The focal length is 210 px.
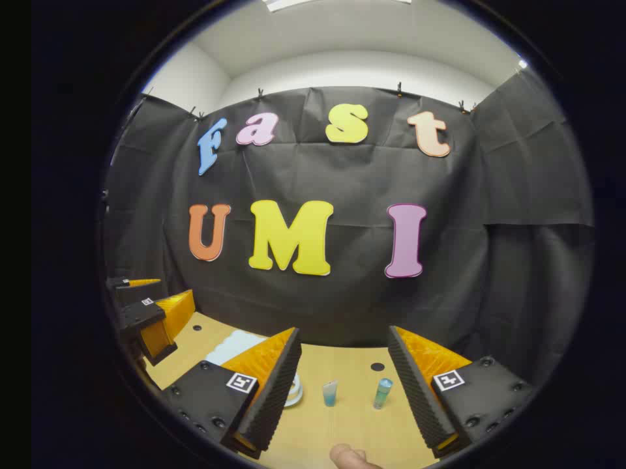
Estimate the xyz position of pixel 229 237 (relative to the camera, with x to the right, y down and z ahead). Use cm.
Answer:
(-39.9, 1.4, 92.3)

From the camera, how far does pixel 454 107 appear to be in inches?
28.97

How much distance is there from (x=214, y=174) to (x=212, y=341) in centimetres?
94.2

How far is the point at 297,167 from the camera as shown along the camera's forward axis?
0.845 meters

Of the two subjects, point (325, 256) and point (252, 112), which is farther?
point (252, 112)

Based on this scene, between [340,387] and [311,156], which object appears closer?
[340,387]

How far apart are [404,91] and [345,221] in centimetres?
92.1

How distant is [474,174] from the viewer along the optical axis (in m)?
0.724

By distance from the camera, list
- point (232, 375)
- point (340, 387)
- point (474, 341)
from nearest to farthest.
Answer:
point (232, 375)
point (340, 387)
point (474, 341)

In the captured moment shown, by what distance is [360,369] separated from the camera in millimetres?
607

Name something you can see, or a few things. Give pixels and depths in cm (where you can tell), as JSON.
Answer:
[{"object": "small blue tube", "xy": [330, 393], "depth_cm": 38.4}, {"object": "suitcase", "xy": [238, 345], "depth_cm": 74.3}, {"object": "teal bottle", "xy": [383, 392], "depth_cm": 33.7}, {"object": "round white jar", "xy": [294, 393]}]

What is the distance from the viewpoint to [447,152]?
0.728 meters

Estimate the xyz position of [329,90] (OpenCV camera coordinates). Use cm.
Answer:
(4.4, -87.0, 83.8)

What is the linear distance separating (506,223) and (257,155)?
119.6 cm

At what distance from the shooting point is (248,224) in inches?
35.39

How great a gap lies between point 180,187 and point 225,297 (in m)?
0.786

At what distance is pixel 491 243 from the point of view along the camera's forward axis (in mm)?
711

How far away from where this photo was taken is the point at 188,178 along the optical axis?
3.390 feet
